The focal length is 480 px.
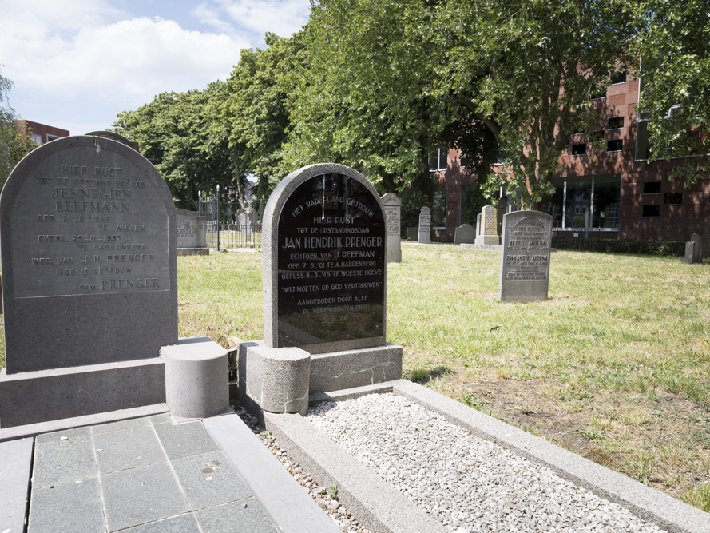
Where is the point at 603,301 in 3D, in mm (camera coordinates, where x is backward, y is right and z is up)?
(-9066, 4698, -665)

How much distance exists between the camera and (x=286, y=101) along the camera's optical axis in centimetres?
2769

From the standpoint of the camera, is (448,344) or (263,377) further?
(448,344)

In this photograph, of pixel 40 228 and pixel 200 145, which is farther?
pixel 200 145

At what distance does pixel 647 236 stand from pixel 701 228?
2742 millimetres

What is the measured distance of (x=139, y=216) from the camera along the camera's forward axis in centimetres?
406

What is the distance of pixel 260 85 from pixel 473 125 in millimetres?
14998

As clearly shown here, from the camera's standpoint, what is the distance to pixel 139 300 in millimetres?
4087

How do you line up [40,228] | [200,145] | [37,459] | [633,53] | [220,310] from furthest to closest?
[200,145] → [633,53] → [220,310] → [40,228] → [37,459]

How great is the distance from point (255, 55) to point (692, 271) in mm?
32007

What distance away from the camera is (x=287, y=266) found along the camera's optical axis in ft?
13.5

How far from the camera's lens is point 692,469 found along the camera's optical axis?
3084 millimetres

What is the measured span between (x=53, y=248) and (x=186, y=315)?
3486mm

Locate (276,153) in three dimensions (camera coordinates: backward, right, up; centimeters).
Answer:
(-3191, -521, 754)

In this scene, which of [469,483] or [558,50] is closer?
[469,483]

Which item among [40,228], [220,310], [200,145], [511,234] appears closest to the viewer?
[40,228]

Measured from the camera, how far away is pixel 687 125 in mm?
16147

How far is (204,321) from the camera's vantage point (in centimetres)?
669

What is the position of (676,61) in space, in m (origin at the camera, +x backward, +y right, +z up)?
(-14.42, 9.66, 6.18)

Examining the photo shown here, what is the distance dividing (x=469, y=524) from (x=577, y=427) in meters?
1.68

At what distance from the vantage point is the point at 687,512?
96.9 inches

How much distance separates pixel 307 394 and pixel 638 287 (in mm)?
9957

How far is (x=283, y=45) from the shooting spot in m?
32.2
